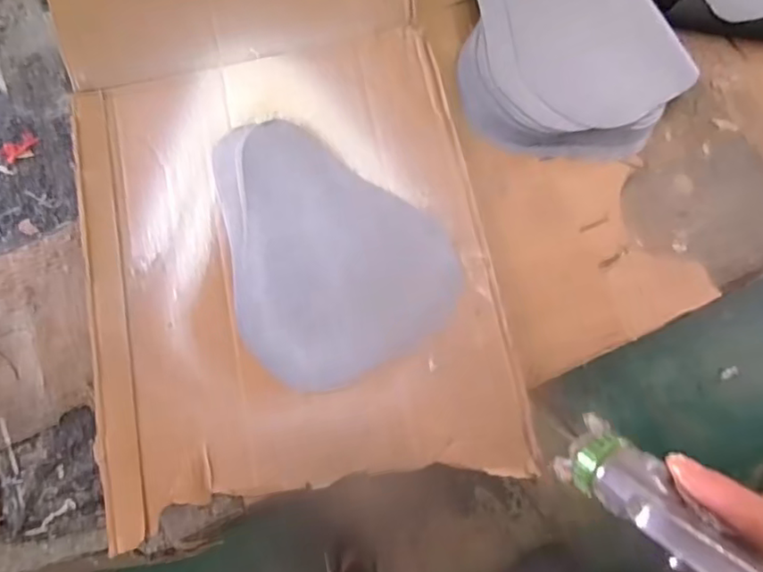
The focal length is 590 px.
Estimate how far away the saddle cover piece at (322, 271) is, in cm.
70.4
